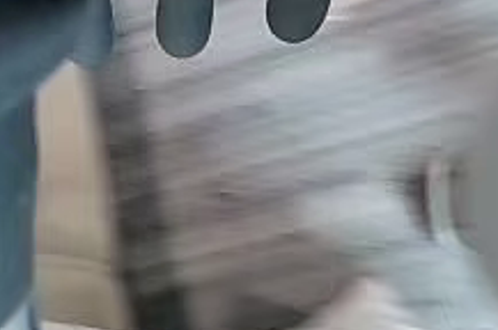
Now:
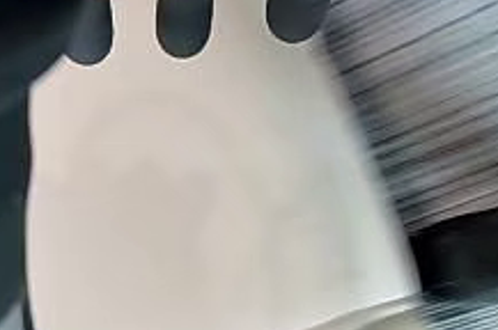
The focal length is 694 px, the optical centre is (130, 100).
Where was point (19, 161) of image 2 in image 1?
on the gripper
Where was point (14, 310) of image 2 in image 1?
on the gripper
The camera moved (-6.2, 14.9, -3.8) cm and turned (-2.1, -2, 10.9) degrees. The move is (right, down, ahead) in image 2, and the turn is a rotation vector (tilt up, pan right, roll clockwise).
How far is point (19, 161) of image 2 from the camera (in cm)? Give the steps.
In image 1: it moves with the camera, so can't triangulate
Estimated depth ≈ 6.8 cm
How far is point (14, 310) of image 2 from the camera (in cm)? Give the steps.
In image 1: it moves with the camera, so can't triangulate
Estimated depth ≈ 7.1 cm
